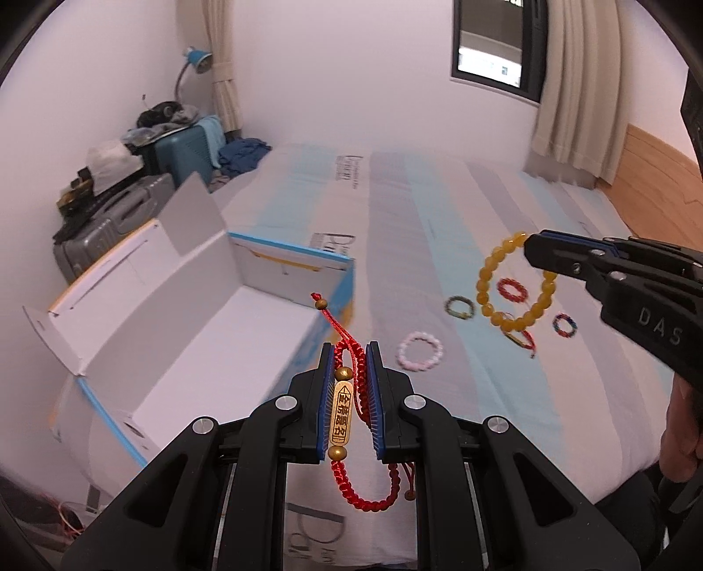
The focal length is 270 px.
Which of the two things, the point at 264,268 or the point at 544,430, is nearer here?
the point at 544,430

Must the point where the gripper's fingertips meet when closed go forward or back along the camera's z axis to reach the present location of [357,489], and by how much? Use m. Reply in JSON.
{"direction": "forward", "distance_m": 0.116}

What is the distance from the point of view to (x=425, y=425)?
0.07 metres

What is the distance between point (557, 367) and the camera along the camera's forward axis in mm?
360

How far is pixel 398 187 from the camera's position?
899 millimetres

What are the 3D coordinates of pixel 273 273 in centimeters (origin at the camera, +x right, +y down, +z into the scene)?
(-12.6, -2.5, 43.6)

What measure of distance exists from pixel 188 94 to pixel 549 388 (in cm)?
163.0

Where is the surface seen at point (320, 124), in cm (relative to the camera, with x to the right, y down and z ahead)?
(-13.1, -74.9, 107.1)

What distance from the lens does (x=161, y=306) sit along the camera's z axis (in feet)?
1.06

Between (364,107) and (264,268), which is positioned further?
(364,107)

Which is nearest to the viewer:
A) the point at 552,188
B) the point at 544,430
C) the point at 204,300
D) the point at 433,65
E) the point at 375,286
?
the point at 544,430

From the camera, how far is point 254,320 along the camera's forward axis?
1.410 feet

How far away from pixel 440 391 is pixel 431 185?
798 millimetres

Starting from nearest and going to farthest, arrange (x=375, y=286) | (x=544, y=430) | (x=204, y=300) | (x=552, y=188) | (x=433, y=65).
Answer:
(x=544, y=430)
(x=204, y=300)
(x=375, y=286)
(x=433, y=65)
(x=552, y=188)

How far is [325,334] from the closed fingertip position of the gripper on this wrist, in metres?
0.20

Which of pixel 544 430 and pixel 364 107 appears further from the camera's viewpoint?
pixel 364 107

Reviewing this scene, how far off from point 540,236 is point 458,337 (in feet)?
1.08

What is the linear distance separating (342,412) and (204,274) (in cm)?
38.6

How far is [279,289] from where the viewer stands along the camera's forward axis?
1.501 ft

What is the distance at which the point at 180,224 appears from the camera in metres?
0.47

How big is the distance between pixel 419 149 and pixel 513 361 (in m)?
1.08

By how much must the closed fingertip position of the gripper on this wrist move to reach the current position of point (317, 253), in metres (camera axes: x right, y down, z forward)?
(-0.045, -0.084, 0.244)

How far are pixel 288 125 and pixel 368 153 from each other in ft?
1.33

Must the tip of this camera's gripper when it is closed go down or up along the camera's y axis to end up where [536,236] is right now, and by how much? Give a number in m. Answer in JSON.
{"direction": "up", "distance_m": 0.063}

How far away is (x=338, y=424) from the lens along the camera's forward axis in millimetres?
96

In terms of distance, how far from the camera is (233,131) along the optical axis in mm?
1027

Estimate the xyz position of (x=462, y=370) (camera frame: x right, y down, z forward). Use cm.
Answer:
(17.0, 12.3, 37.0)
